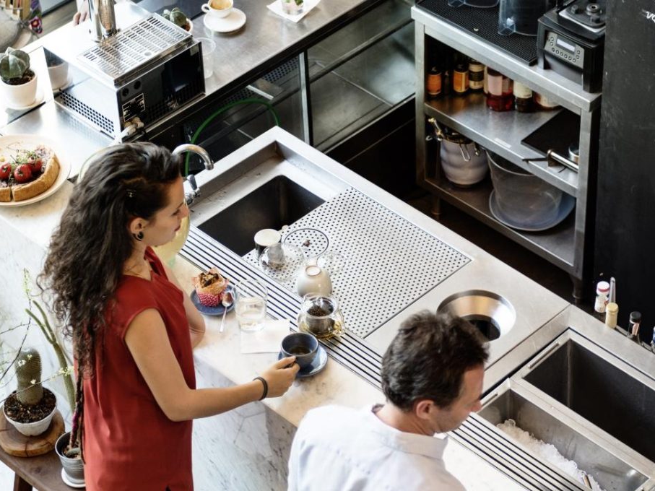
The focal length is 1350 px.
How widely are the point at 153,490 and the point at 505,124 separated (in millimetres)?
2081

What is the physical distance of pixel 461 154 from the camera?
4961 millimetres

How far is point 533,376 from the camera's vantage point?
3308mm

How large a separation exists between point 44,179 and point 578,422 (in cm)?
168

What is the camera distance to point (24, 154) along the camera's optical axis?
395 centimetres

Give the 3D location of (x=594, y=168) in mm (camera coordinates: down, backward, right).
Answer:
(-251, -4358, 871)

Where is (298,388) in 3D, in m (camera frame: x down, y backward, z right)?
(0.34, -3.21, -0.07)

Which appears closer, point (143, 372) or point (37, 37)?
point (143, 372)

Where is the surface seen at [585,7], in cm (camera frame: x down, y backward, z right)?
(-75, -419, 81)

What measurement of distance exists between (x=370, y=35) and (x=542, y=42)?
94 centimetres

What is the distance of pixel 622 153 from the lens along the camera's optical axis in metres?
4.13

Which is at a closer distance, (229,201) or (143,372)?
(143,372)

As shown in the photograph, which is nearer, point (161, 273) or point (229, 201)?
point (161, 273)

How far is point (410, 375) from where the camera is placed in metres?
2.45

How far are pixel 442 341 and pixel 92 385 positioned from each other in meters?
0.97

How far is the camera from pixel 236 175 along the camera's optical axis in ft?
12.8

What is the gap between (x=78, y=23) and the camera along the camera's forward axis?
15.2 ft

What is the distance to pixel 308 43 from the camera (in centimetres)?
461

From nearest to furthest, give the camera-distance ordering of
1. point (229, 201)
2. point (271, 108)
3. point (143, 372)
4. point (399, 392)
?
point (399, 392) → point (143, 372) → point (229, 201) → point (271, 108)

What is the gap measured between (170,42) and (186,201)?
0.61 metres

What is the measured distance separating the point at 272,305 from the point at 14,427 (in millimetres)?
919

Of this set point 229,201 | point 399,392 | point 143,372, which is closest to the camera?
point 399,392

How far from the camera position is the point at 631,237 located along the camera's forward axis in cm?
430
